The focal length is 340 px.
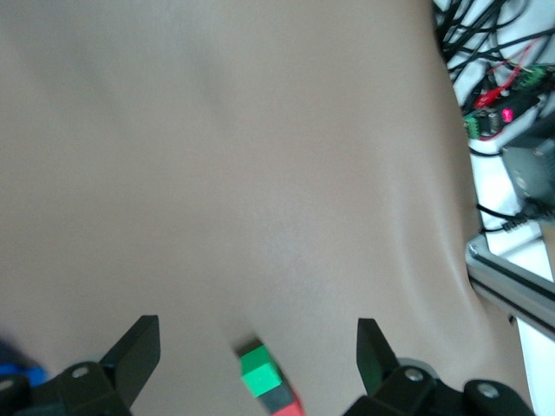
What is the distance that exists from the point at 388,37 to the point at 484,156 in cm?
18.8

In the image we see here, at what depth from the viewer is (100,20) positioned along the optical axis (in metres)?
0.31

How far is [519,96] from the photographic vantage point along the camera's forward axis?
1.288 feet

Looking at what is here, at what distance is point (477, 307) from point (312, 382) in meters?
0.25

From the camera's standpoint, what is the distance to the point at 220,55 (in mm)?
335

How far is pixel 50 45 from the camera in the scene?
31.0 cm

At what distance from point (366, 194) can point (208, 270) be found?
0.21 meters

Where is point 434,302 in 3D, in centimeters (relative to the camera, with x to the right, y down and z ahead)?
(20.6, 12.1, 44.8)

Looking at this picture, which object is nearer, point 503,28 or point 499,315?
point 503,28

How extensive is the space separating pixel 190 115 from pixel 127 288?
0.21 m

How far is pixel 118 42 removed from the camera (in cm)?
31.7

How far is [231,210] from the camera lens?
0.38 m

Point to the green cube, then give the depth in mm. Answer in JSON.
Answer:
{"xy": [260, 375], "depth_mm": 398}

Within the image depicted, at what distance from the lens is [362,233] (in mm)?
408

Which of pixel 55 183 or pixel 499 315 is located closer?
pixel 55 183

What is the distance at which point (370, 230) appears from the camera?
40.8 centimetres

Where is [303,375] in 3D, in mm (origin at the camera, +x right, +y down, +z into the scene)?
(31, 219, 447)

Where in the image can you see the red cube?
[296,408]
